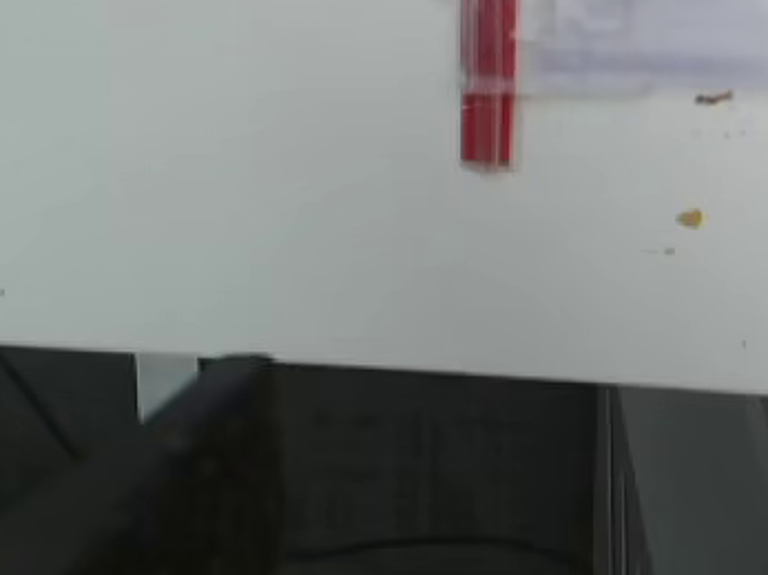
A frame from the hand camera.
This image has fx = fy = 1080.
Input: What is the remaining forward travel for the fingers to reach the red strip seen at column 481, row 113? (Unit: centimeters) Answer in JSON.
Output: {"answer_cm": 10.6}
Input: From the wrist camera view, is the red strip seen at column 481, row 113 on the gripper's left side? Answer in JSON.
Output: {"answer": true}
